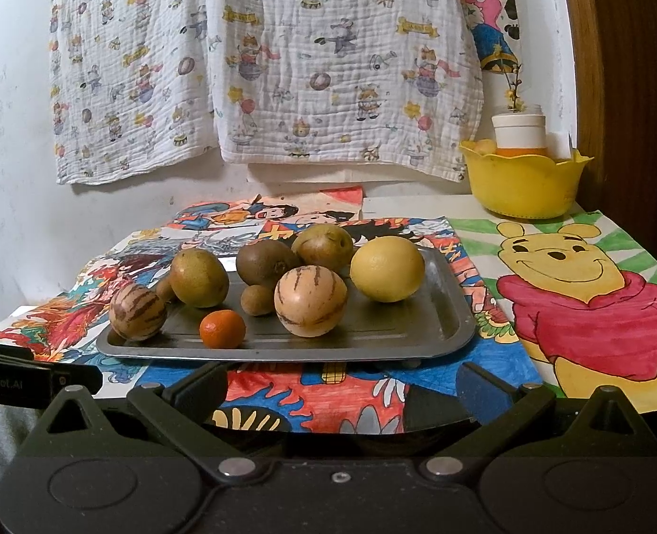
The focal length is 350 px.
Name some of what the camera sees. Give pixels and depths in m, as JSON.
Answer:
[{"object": "yellow basket", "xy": [521, 183], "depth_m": 0.411}, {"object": "metal tray", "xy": [446, 317], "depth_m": 0.249}]

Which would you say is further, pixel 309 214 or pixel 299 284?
pixel 309 214

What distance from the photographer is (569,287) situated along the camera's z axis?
0.281m

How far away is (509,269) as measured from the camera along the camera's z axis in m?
0.324

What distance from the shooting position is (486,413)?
3.84 inches

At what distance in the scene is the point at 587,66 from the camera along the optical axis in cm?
38.1

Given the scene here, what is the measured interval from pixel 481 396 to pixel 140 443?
9.8 cm

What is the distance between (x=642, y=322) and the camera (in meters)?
0.211

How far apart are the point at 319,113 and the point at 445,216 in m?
0.277

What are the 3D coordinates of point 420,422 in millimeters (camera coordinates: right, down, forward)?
(48, 82, 169)

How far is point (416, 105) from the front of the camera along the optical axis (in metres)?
0.535

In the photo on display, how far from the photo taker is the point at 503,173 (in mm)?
420

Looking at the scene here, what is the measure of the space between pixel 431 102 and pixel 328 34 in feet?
0.700

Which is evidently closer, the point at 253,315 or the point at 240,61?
the point at 253,315

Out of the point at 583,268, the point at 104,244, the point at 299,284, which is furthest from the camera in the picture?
the point at 104,244

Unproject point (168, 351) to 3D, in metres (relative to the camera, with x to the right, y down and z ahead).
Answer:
(-0.115, 0.060, 0.230)

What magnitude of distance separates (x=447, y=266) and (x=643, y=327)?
0.197 metres

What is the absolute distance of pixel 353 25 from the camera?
1.645 ft
